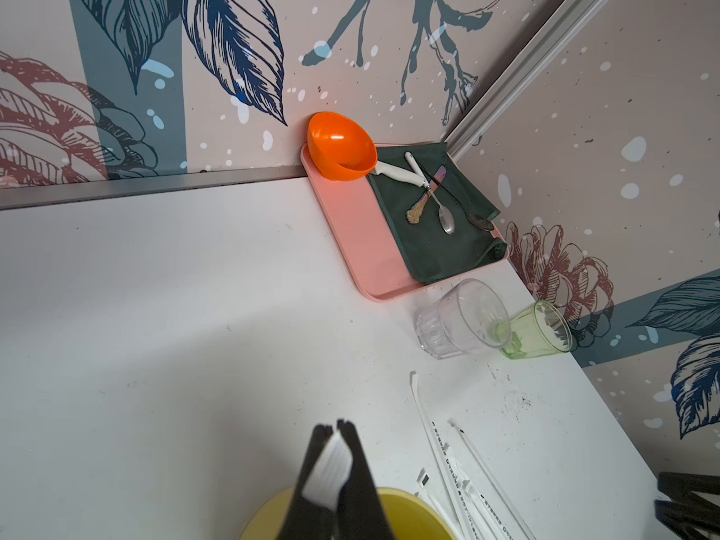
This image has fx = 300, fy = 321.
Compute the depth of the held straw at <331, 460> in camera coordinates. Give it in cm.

7.7

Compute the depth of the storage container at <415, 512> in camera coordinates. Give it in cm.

17.3

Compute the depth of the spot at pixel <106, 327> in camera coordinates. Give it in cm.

25.3

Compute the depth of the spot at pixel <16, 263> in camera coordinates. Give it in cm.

23.9

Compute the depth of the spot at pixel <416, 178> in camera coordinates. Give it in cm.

57.2

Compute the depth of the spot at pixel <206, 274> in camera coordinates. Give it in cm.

31.9

